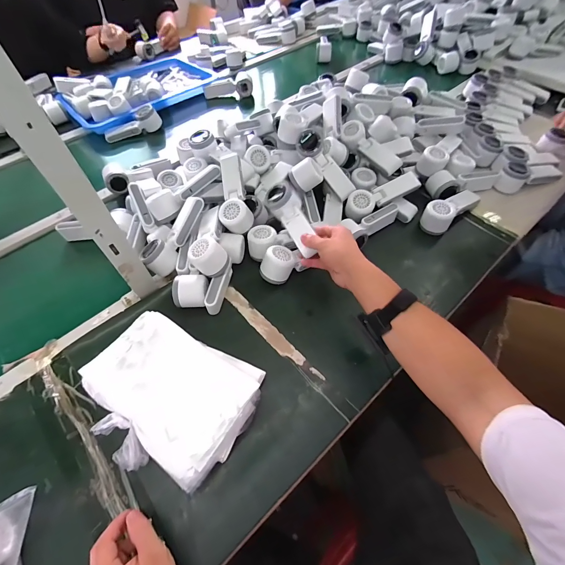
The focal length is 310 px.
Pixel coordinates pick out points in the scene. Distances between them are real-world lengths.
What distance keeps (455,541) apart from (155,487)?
491 mm

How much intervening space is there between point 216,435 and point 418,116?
2.807ft

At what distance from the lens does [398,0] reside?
1284 millimetres

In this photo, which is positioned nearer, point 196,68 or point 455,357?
point 455,357

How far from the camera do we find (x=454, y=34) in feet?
3.591

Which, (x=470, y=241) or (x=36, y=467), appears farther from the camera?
(x=470, y=241)

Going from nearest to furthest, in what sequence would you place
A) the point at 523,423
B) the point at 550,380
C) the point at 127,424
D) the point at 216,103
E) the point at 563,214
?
the point at 523,423 < the point at 127,424 < the point at 563,214 < the point at 550,380 < the point at 216,103

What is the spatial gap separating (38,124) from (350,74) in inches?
33.21

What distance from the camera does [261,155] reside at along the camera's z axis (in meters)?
0.687

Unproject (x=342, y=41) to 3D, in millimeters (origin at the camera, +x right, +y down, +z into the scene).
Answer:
(254, -1039, 1358)

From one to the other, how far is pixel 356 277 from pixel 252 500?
33.3cm

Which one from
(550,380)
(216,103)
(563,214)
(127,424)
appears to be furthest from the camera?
(216,103)

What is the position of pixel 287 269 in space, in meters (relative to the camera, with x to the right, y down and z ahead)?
(0.008, -0.024, 0.578)

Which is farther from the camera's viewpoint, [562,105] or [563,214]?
[562,105]

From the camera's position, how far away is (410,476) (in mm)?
583

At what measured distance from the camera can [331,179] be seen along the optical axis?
26.70 inches

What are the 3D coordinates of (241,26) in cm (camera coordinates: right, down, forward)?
(-18.4, -112.2, 137.2)

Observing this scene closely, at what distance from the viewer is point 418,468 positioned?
59.9 cm

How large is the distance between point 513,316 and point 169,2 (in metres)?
1.948

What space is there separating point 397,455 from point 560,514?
397 millimetres

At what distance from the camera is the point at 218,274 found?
1.831ft

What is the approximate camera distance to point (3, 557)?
357mm

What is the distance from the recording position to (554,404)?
3.192ft
